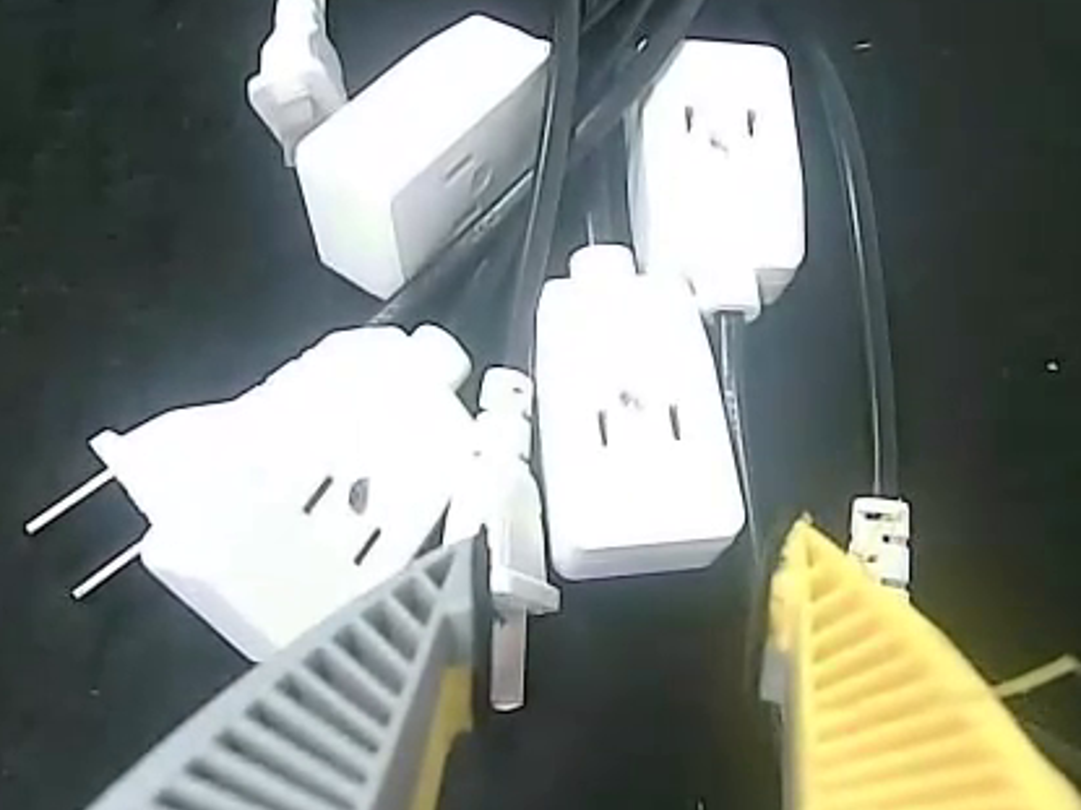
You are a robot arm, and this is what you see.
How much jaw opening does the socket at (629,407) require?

approx. 1.2 in

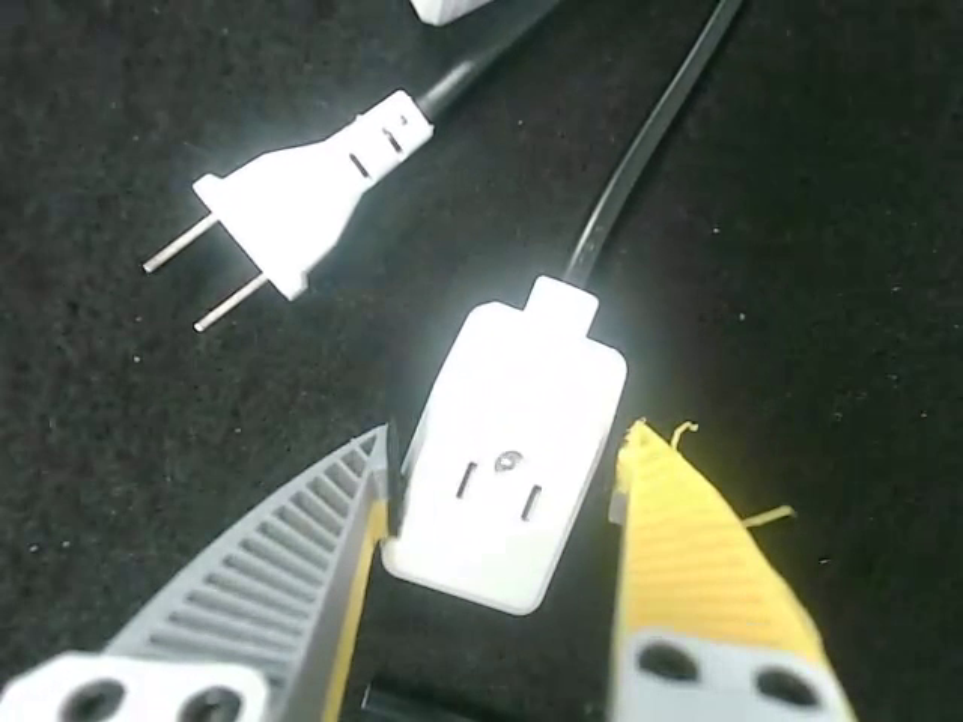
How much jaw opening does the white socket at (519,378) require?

approx. 1.3 in

